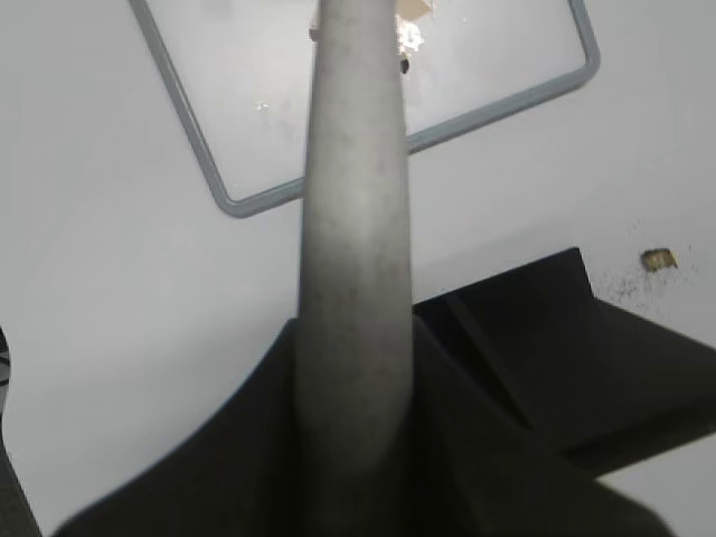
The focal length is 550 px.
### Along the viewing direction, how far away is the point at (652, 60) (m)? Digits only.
0.307

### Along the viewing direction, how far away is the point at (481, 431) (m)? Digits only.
0.075

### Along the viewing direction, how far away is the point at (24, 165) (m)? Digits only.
0.296

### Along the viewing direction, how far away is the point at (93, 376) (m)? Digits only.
0.314

